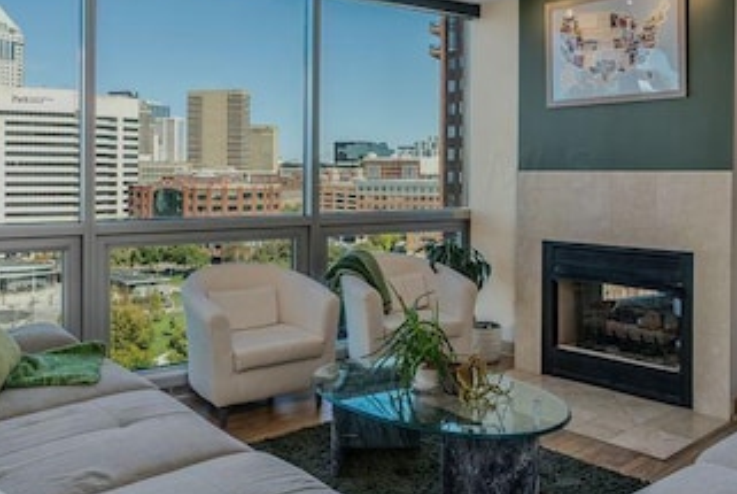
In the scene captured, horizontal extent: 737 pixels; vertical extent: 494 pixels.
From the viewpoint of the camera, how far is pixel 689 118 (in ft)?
12.4

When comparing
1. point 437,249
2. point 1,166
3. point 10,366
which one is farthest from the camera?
point 437,249

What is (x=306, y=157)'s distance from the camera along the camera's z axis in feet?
15.4

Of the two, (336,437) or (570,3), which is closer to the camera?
(336,437)

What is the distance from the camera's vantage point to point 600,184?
14.0 ft

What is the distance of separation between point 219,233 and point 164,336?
0.64m

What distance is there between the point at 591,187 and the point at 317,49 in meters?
1.94

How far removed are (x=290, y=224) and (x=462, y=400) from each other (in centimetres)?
217

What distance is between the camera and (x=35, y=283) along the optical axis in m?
3.95

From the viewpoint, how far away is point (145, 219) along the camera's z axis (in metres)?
4.21

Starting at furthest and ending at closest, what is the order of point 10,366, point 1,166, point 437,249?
point 437,249
point 1,166
point 10,366

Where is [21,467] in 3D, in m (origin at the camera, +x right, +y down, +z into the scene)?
(-0.94, 0.59, 2.21)

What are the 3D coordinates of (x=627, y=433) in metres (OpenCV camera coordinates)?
(1.28, 0.90, 3.57)

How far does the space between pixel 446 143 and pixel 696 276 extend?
217 cm

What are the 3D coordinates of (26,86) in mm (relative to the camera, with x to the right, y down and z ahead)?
(-1712, -829, 3841)

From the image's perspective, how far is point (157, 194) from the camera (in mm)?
4249

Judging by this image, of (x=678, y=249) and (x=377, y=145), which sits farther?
(x=377, y=145)

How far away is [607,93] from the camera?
419 cm

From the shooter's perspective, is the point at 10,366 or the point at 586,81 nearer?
the point at 10,366

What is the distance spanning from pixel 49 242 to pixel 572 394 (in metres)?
2.94

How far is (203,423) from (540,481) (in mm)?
1359

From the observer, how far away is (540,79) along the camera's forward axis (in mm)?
4582

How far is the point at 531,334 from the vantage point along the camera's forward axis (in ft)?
15.5
